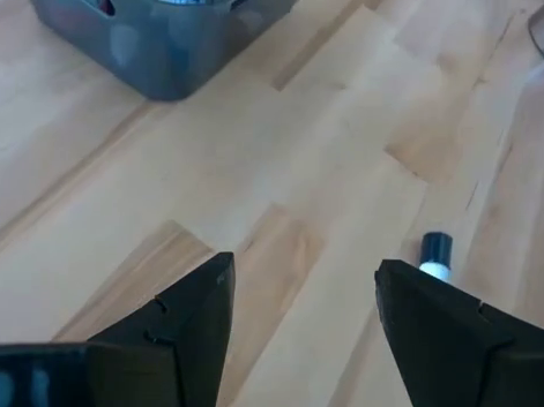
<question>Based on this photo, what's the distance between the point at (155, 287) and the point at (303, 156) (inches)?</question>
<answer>Around 5.4 in</answer>
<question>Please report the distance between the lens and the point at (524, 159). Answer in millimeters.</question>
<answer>Around 348 mm</answer>
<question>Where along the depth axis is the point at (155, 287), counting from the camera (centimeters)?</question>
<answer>Around 20.5 cm</answer>
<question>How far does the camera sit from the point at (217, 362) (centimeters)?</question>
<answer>Around 8.7 cm</answer>
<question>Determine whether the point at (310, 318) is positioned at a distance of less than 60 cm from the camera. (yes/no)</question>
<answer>Yes</answer>
